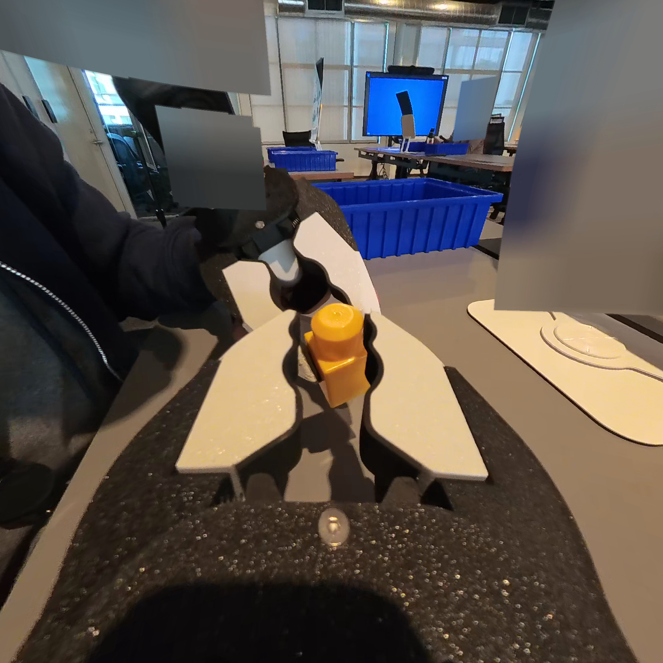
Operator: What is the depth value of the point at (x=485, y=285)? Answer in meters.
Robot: roughly 0.443 meters
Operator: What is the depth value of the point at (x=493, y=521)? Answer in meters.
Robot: roughly 0.055 meters
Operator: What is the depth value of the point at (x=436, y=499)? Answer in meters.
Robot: roughly 0.063 meters
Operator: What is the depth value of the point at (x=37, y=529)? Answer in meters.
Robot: roughly 0.178 meters
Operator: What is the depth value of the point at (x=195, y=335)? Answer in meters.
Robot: roughly 0.340 meters
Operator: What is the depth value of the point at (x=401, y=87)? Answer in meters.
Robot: roughly 4.677 meters
